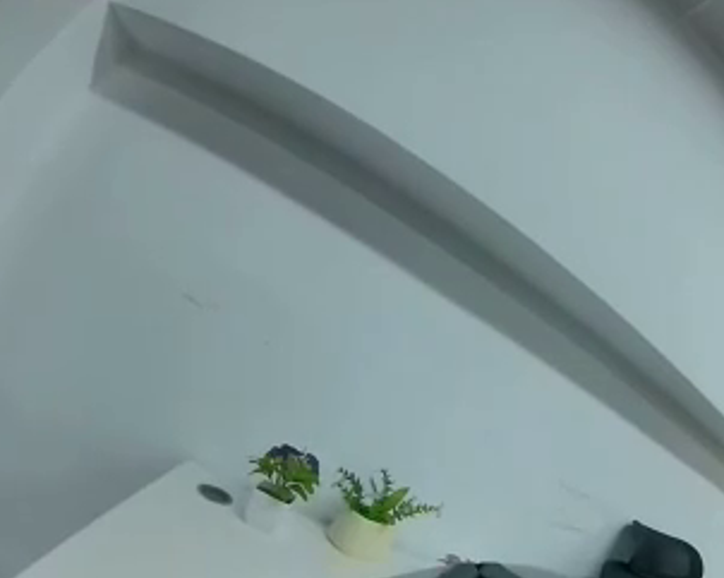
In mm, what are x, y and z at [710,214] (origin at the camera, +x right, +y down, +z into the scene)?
(1081, -326, 851)

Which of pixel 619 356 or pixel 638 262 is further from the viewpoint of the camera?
pixel 619 356

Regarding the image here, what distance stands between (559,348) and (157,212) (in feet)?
3.30

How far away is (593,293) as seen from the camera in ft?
2.33

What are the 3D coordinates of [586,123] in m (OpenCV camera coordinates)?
(0.539, -0.465, 0.821)

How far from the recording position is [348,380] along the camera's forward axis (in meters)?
0.77

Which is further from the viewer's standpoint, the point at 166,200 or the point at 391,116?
the point at 166,200

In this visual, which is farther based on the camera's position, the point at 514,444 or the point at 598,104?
the point at 598,104

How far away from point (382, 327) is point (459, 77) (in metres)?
0.58

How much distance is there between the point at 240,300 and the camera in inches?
30.95

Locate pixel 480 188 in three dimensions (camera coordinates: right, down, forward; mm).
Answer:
(229, -213, 722)

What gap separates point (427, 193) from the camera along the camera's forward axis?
0.80 metres

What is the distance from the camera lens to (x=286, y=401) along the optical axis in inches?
29.39

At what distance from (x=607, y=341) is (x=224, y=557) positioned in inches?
39.15

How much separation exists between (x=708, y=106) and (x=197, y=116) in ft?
5.52

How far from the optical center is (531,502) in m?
0.73

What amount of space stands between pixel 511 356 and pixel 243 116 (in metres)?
0.86

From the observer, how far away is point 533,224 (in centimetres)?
72.1

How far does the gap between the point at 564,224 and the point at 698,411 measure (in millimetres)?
789

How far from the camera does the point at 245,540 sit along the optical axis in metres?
0.49

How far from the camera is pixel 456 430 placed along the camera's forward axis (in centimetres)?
76.5
